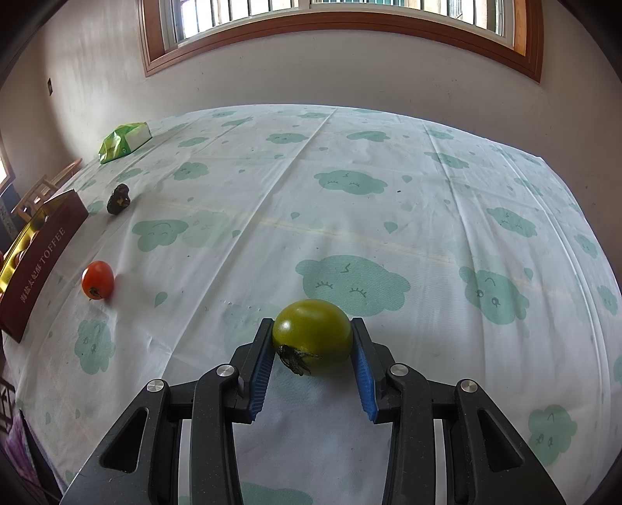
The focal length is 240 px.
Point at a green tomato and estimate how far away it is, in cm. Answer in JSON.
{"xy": [312, 336], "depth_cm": 9.7}
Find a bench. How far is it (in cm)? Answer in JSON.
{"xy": [389, 218], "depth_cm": 19.0}
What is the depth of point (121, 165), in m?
0.355
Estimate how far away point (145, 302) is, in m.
0.144
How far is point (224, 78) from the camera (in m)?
0.648
